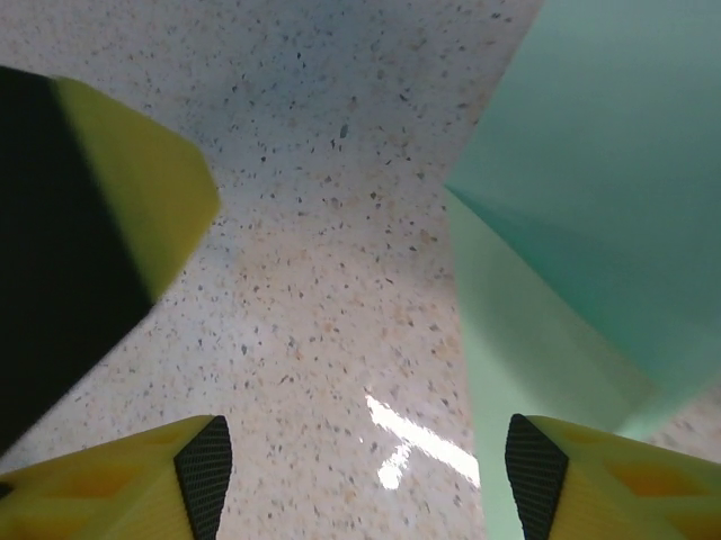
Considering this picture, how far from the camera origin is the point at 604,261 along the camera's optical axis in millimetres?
134

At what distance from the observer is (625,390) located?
0.132 m

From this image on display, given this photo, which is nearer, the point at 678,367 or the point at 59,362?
the point at 59,362

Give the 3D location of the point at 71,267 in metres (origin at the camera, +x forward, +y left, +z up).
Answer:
(0.062, 0.041, 0.001)

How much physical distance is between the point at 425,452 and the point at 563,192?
0.337 feet

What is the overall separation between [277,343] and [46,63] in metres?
0.243

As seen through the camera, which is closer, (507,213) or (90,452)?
(90,452)

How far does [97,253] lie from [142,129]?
0.025 meters

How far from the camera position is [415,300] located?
0.534ft

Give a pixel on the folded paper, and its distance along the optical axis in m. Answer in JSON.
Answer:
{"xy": [586, 203], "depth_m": 0.136}

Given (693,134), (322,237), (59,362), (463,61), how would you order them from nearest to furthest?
1. (59,362)
2. (693,134)
3. (463,61)
4. (322,237)

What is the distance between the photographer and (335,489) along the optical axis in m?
0.179

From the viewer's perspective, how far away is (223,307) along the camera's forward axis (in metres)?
0.207

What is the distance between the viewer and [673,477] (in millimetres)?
66

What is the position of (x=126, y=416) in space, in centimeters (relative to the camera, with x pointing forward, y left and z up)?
(24.1, 13.0, -7.8)

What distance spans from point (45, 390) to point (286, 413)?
138 millimetres

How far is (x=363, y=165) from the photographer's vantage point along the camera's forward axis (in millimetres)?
172

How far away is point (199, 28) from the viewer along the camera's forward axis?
212 mm
